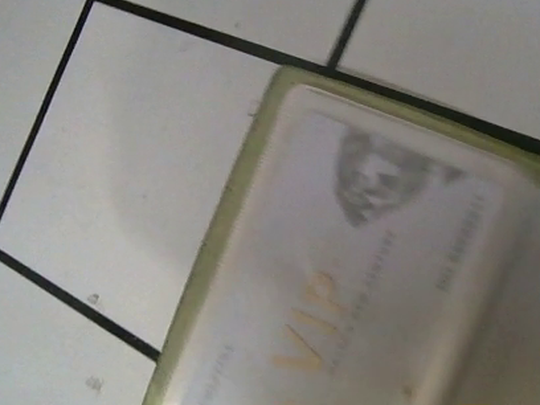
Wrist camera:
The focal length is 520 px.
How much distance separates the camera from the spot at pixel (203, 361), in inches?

5.7 in

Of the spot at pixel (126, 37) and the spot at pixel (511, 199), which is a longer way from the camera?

the spot at pixel (126, 37)

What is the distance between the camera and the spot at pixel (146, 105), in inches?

7.2 in

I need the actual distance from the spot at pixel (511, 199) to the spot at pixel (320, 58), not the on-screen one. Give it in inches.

2.8 in

